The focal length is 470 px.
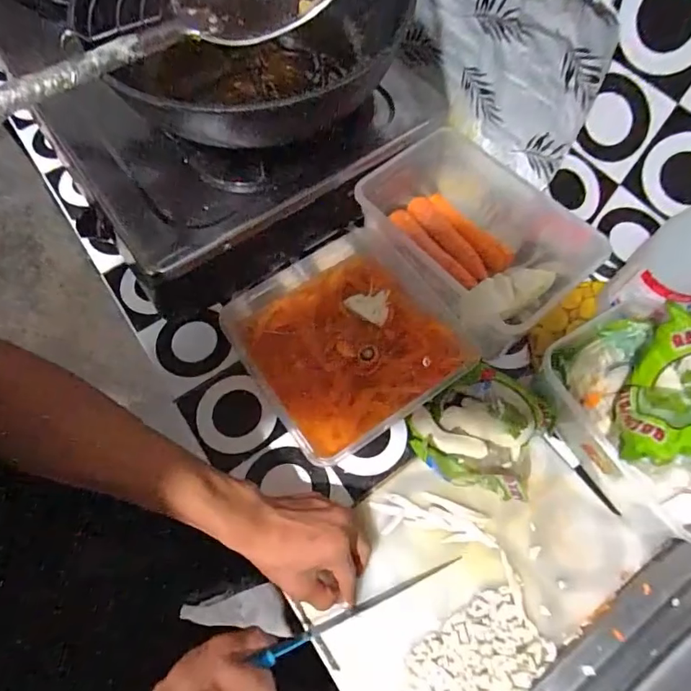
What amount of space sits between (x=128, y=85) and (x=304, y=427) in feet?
1.075

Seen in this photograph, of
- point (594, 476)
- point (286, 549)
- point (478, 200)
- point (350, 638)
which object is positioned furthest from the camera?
point (478, 200)

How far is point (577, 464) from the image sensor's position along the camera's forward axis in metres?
0.471

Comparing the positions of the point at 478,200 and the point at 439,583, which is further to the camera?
the point at 478,200

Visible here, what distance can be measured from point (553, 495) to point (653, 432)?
0.411ft

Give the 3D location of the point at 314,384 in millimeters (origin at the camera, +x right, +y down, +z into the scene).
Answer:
(-32, 41, 486)

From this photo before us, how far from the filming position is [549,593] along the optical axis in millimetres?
423

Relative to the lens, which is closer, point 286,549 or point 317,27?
point 286,549

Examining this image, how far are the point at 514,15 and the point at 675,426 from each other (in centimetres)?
43.0

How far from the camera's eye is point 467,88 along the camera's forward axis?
61.7 cm

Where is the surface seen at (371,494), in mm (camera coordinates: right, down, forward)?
(26, 148, 471)

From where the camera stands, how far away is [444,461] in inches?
18.40

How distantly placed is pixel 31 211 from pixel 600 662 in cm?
184.7

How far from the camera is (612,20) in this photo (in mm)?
408

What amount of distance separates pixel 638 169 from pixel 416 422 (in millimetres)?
342

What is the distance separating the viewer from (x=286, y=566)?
0.380m

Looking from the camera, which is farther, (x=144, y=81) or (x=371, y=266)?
(x=371, y=266)

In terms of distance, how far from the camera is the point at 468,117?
0.637m

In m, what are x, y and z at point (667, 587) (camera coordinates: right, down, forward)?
(0.282, 0.212, 0.414)

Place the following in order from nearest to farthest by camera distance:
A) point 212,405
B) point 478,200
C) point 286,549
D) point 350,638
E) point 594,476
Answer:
point 286,549 < point 350,638 < point 594,476 < point 212,405 < point 478,200

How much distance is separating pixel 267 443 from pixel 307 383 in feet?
0.252

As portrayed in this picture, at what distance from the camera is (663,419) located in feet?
1.241

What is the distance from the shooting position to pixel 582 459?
1.539 feet
